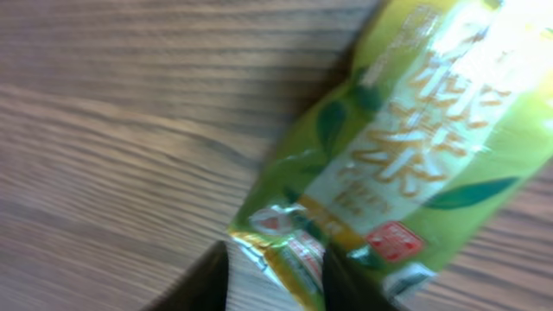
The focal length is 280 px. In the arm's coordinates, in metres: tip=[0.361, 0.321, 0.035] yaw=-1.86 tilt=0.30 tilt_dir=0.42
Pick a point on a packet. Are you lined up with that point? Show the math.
Packet: pixel (402, 161)
Going straight down, the gripper lands at: (274, 254)
Offset right in the picture ≈ 0.038 m
Offset up in the picture ≈ 0.035 m
Picture right, in the arm's axes = (cos(yaw), sin(yaw)) = (cos(-1.86), sin(-1.86)) = (-0.285, -0.958)
Picture up, in the arm's axes = (-sin(yaw), cos(yaw)) = (0.958, -0.285)
Move = offset right × picture right + offset up × picture up = 0.038 × (-0.285, -0.958) + 0.035 × (0.958, -0.285) = (0.023, -0.046) m
Goal = tip + move = (0.361, 0.321) + (0.023, -0.046) = (0.384, 0.275) m
Distance to move = √(0.023² + (-0.046)²) = 0.051 m
Lined up (within 0.02 m)? 0.051 ≥ 0.02, so no
